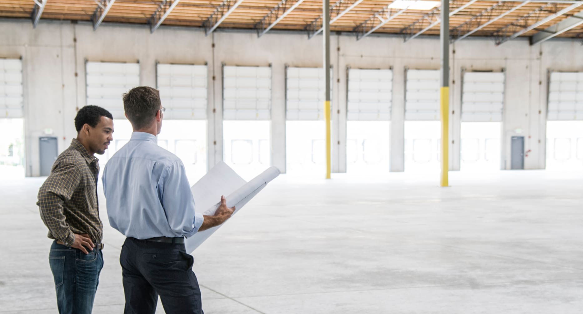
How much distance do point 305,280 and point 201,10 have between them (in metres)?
23.1

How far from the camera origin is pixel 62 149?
2791 cm

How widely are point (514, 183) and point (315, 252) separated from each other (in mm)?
16731

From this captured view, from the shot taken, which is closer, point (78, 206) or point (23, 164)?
point (78, 206)

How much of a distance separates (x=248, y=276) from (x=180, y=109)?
2406cm

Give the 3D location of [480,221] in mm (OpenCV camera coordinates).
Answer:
(3647, 1248, 11102)

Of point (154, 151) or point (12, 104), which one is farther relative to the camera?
point (12, 104)

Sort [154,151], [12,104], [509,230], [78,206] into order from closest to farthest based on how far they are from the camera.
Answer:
1. [154,151]
2. [78,206]
3. [509,230]
4. [12,104]

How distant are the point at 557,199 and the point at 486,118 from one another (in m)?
18.3

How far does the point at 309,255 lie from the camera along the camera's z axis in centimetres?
766

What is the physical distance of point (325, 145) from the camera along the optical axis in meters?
25.4

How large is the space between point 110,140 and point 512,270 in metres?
4.89

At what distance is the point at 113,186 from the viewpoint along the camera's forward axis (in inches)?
119

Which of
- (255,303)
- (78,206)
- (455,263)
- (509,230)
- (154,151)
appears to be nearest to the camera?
(154,151)

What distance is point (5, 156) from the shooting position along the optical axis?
1403 inches

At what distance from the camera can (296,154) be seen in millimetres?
33344

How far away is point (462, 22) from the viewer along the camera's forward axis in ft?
101

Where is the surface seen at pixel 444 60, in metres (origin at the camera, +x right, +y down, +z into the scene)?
(5.40, -3.38, 20.22)

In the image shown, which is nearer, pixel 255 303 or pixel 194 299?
pixel 194 299

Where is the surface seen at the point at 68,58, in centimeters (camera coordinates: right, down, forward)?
(-1081, -477, 2788)

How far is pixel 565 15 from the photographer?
99.2 feet

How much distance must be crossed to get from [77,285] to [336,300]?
262 centimetres

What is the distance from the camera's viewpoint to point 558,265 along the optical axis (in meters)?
6.86
